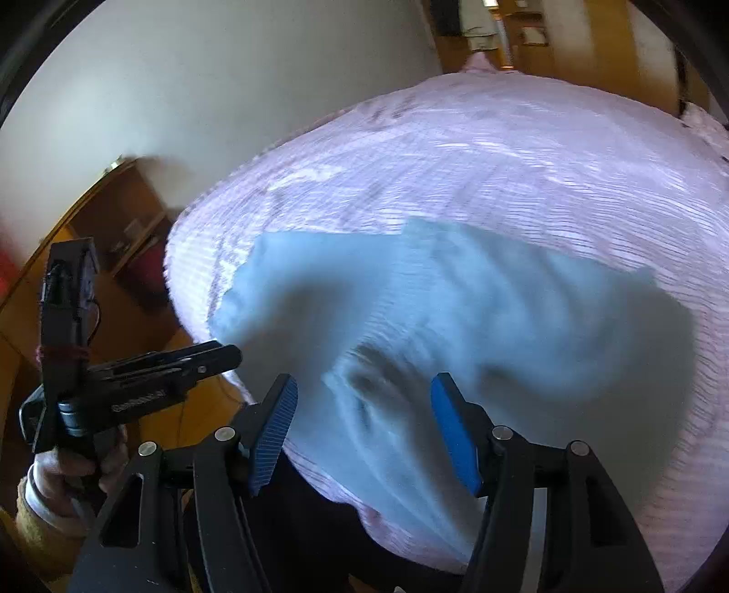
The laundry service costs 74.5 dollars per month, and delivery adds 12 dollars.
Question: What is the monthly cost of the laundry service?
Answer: The laundry service costs 74.5 dollars per month.

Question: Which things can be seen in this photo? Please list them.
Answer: The photo shows a grey-blue garment, a bed with a pale textured cover, wooden furniture, a wall, a hand and black gripping devices, one with blue tips.

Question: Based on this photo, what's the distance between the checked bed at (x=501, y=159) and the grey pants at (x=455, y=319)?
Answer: 24.1 cm

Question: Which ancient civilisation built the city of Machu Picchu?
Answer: Machu Picchu was built by the Inca civilisation.

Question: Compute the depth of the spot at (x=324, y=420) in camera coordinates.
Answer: 15.8 cm

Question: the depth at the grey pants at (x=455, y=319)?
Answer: 15.3 cm

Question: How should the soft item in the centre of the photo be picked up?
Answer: Pinch a fold gently, then lift slowly.

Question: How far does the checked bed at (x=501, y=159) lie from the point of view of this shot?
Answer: 27.1 cm

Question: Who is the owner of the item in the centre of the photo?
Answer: The photo cannot show that.

